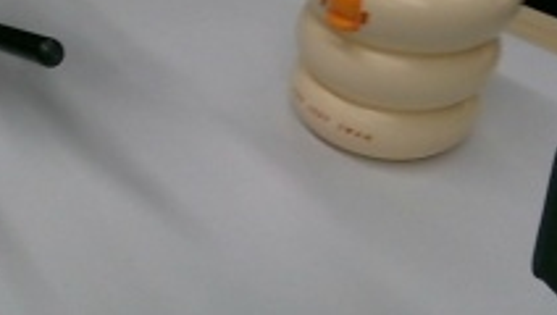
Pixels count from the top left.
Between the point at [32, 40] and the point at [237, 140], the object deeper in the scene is the point at [237, 140].
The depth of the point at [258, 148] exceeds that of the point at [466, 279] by 0.051 m.
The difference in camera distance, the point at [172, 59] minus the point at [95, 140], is 0.063 m.
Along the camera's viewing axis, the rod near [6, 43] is 0.224 m out.
